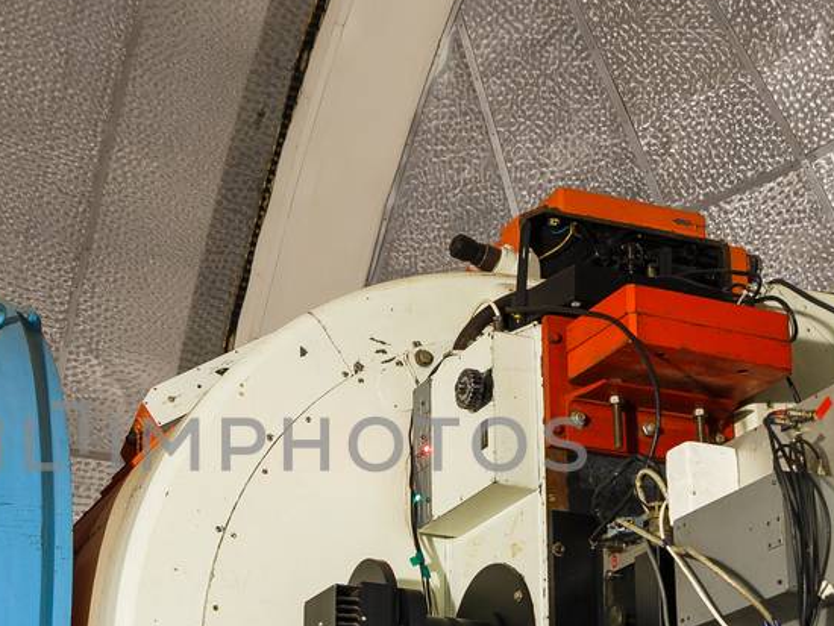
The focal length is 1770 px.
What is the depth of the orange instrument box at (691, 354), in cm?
178.6
